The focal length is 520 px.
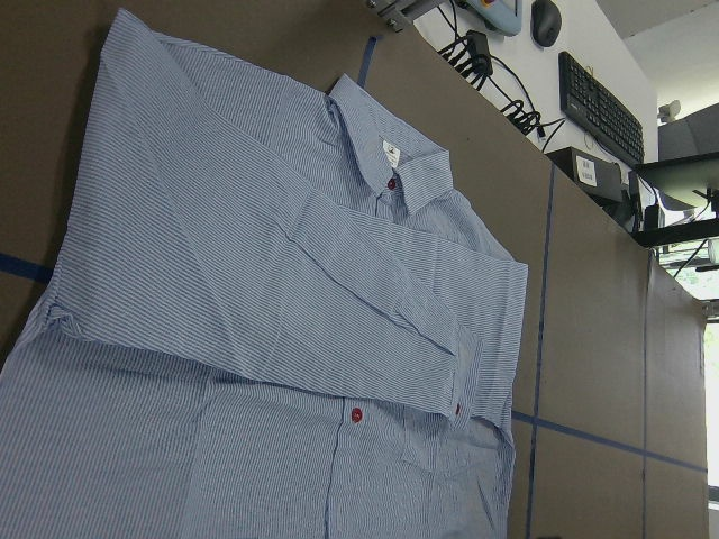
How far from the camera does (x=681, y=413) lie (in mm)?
1132

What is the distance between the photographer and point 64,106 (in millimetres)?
342

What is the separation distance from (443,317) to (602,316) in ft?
1.50

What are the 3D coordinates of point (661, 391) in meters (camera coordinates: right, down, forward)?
(0.612, 0.242, 1.060)

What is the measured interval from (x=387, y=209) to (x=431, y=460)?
0.27 meters

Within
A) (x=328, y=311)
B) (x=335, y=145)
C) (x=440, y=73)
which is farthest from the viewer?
(x=440, y=73)

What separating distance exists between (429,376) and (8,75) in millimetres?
432

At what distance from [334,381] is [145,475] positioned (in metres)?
0.17

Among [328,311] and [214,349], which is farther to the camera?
[328,311]

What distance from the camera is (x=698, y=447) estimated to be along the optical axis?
118.5 cm

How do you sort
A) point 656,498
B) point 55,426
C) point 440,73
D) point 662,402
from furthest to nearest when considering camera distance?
point 662,402, point 656,498, point 440,73, point 55,426

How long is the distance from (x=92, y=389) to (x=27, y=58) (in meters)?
0.21

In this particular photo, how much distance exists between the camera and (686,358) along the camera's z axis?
120.3 cm

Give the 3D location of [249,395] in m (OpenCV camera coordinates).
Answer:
(-0.086, 0.096, 0.409)

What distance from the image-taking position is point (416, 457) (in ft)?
1.74

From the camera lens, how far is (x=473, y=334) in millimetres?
618

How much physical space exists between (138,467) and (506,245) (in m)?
0.53

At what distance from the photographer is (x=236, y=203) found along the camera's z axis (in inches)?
16.56

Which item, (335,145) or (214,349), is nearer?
(214,349)

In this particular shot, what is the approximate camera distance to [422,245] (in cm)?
57.4

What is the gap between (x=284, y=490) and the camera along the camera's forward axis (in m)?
0.42

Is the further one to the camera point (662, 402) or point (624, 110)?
point (624, 110)

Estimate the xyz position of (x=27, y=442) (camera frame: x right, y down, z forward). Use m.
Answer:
(-0.196, 0.100, 0.306)
